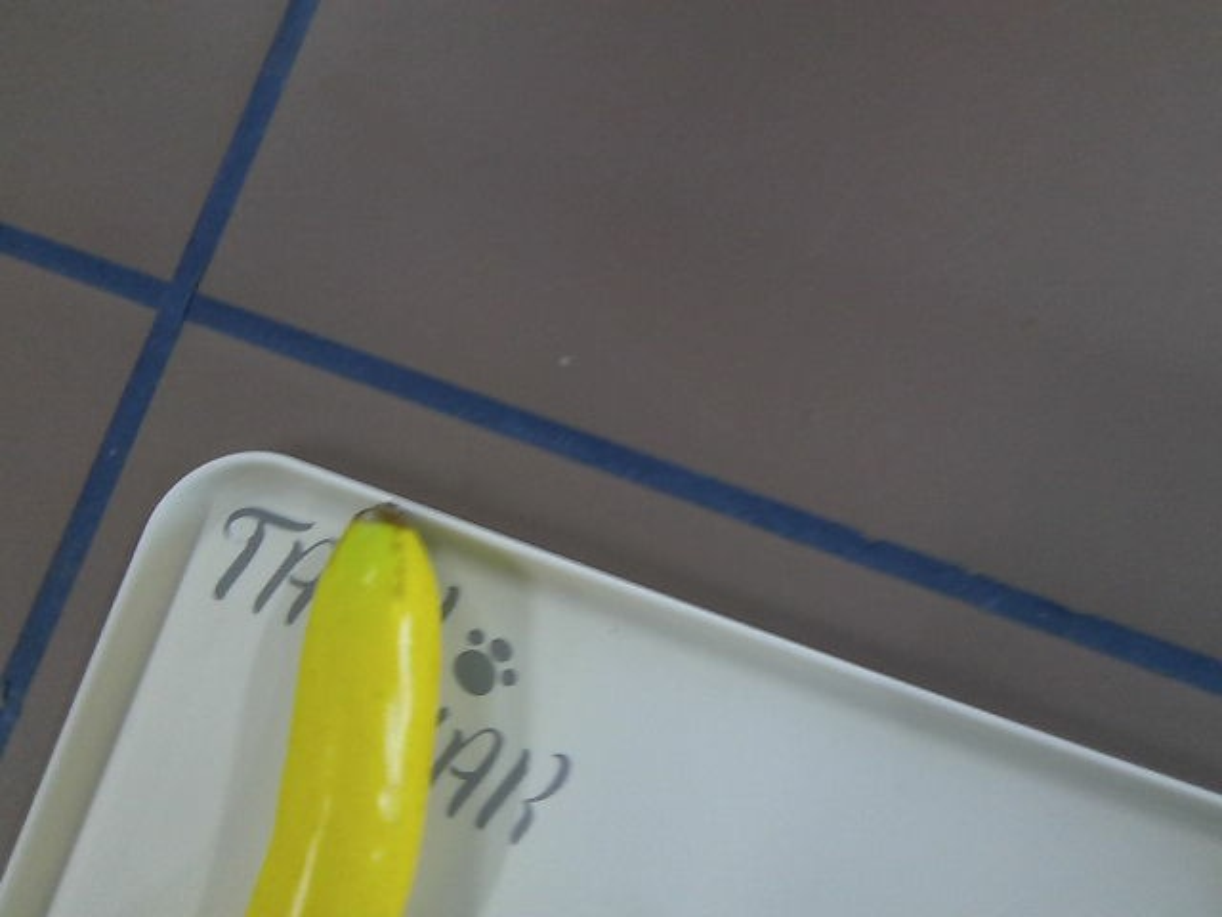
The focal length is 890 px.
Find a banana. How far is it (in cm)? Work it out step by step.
Pixel: (354, 778)
Edges: (295, 705), (431, 733)
Span in pixels = sqrt((431 - 295)**2 + (733 - 705)**2) = 139 px
Actual span ~ 3.7 cm
Distance = focal length * actual span / span in pixels = 890 * 3.7 / 139 = 23.7 cm
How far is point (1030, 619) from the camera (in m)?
0.266
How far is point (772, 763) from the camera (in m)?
0.263
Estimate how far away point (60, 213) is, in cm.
29.7
